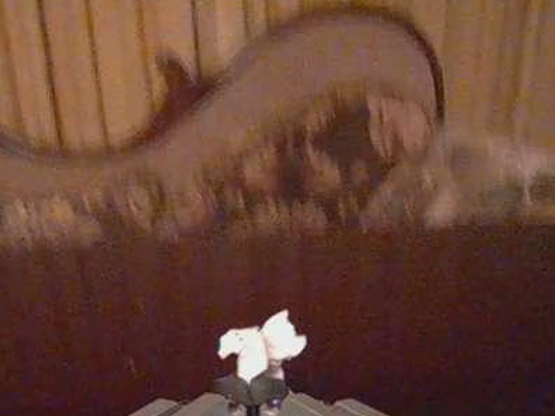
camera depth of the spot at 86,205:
143 cm.
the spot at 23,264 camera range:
45 cm.
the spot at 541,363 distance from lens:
31 cm.
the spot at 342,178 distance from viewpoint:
141 cm.
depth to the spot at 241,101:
160 cm.
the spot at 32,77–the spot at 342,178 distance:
132 cm.
